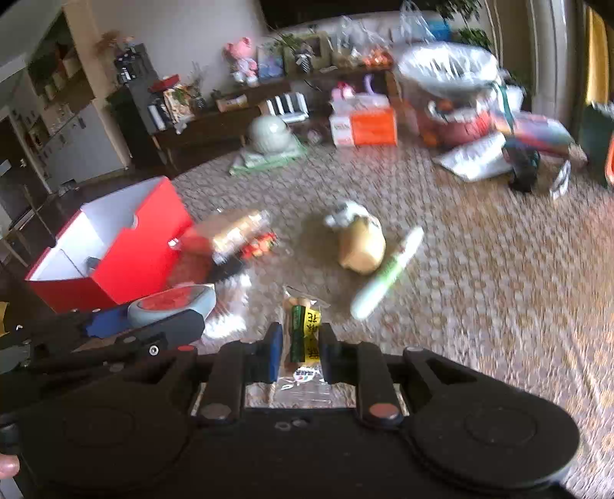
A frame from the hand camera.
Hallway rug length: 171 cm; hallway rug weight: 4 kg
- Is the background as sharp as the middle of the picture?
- No, it's a bit blurrier
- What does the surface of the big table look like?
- It has a busy, mottled pattern of small grey-brown and pale patches.
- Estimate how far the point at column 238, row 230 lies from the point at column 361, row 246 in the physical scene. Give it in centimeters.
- Just about 15.8 cm.
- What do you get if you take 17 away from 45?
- 28
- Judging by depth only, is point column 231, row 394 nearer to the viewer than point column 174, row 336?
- Yes.
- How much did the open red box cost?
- Can't tell from the photo
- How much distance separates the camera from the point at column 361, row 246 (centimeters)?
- Somewhere near 27.8 cm.
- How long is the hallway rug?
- 171 cm
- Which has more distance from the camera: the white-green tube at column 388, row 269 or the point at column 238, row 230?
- The farther one is the point at column 238, row 230.
